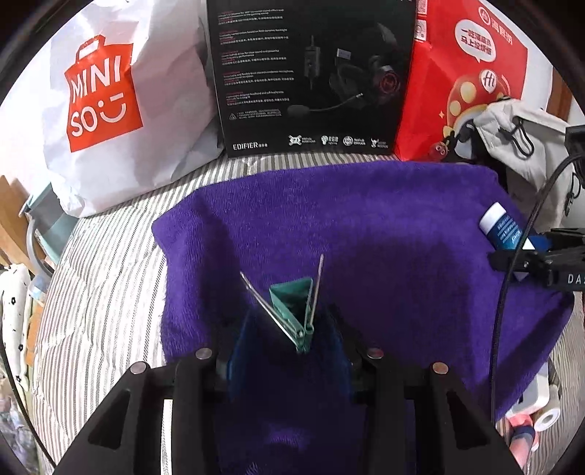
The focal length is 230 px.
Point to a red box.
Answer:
[457, 73]

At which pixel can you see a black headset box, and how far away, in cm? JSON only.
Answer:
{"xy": [311, 73], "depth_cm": 17.0}

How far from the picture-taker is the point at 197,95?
16.6cm

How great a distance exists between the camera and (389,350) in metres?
0.115

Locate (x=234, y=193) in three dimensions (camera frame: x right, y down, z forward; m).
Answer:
(-0.040, -0.044, 0.156)

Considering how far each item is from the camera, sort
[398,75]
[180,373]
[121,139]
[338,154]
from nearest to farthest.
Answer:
[180,373] < [121,139] < [398,75] < [338,154]

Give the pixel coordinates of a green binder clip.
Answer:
(293,311)

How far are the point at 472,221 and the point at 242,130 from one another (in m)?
0.269

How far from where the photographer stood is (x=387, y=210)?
0.181 m

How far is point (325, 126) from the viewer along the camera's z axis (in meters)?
0.222

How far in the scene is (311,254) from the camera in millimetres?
157

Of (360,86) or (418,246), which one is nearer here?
(418,246)

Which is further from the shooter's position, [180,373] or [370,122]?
[370,122]

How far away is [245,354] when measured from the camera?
9.3 centimetres

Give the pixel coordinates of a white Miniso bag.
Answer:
(110,110)

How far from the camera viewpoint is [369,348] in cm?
7.8

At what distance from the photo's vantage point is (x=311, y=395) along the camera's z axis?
10.3 cm

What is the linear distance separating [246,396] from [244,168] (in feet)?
0.720

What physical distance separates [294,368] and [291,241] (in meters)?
0.088

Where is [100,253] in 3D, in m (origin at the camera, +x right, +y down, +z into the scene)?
(-0.194, 0.000, 0.170)

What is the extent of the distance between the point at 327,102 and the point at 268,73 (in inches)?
2.76
